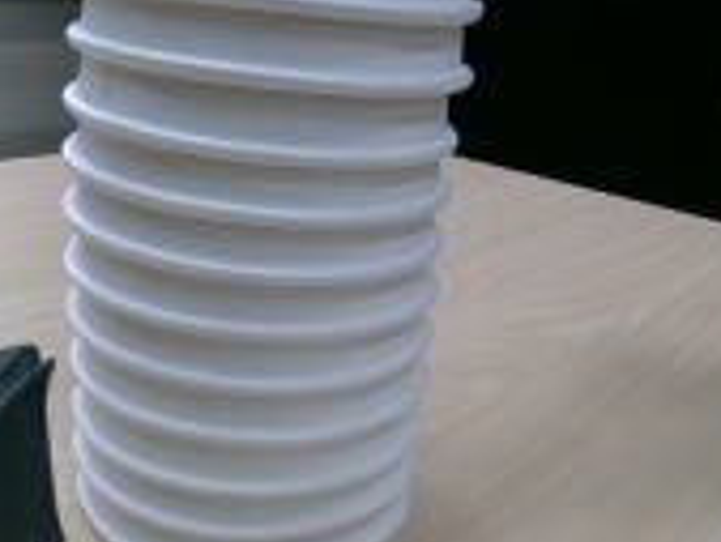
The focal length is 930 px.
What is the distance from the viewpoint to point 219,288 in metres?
0.18

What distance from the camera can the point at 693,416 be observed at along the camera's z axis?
0.31m

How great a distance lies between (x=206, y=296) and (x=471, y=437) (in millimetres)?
125

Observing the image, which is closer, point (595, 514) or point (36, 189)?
point (595, 514)

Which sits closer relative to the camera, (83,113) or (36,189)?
(83,113)

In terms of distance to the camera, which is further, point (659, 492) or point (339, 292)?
point (659, 492)

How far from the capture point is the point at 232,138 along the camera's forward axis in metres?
0.17

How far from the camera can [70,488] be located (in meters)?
0.23

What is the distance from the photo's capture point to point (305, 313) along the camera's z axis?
0.615 feet

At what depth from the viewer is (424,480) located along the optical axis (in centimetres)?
25.5

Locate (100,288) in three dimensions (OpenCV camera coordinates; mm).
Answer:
(-55, 4, 195)

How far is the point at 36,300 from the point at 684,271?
0.31m

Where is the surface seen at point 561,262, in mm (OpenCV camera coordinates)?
(99, -4, 467)

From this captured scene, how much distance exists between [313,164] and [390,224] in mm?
23

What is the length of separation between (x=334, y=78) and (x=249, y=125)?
0.02m

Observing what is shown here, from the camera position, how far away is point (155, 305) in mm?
188

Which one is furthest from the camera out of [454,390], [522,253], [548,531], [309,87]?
[522,253]

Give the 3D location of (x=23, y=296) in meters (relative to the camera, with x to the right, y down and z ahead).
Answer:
(-0.131, 0.010, 0.353)

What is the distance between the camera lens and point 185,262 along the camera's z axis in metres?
0.18

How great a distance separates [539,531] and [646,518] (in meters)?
0.03

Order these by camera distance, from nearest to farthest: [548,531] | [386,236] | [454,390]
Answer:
[386,236], [548,531], [454,390]

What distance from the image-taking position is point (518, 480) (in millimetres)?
261

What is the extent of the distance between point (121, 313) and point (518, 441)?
14.1cm
